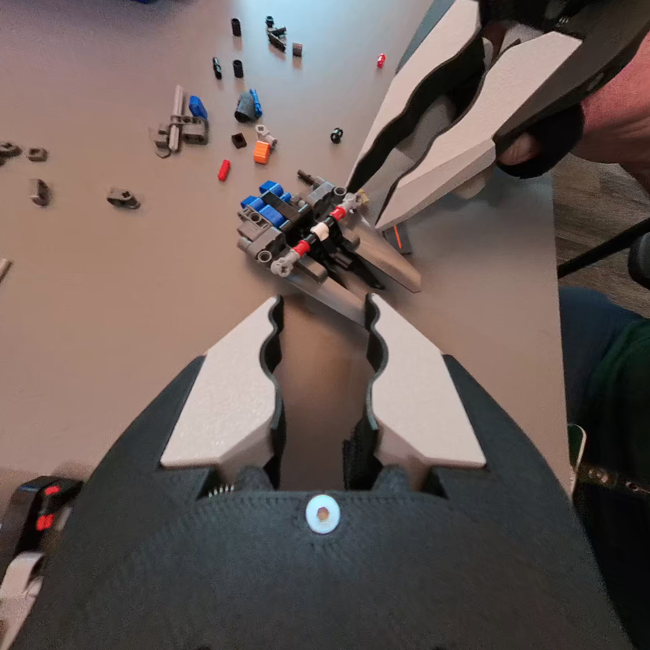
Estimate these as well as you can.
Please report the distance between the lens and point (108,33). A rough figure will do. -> The camera is 20 cm from point (108,33).
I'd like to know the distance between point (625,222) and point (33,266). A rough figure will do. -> Best guess: 202 cm.
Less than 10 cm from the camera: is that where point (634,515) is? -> No.
